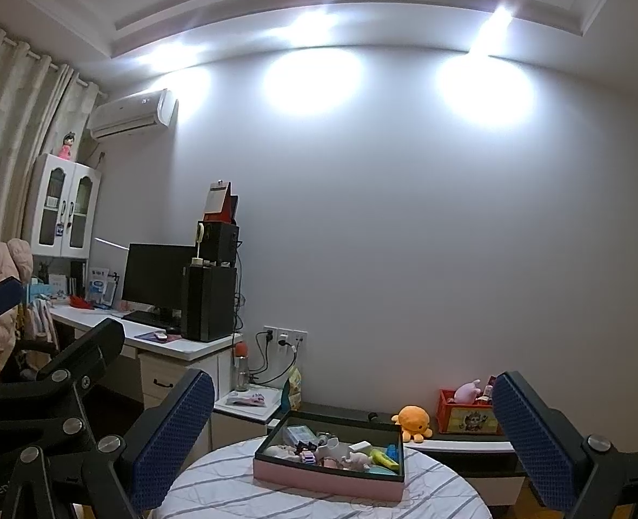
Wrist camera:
Prompt: Pixel column 377, row 122 and pixel column 268, row 309: distance in metres? Roughly is fine. Number only.
Response: 1.2

Prompt: Depth reading at the red crate in metres? Roughly is fine. Number only.
Response: 1.3

